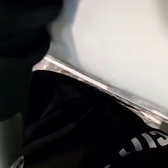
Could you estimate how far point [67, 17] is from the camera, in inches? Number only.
3.2

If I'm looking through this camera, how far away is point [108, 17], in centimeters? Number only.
6.3

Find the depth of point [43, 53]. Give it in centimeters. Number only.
7.7

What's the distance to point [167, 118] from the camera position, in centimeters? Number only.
9.2

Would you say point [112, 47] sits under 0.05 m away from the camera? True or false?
false

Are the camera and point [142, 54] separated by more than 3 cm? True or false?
true

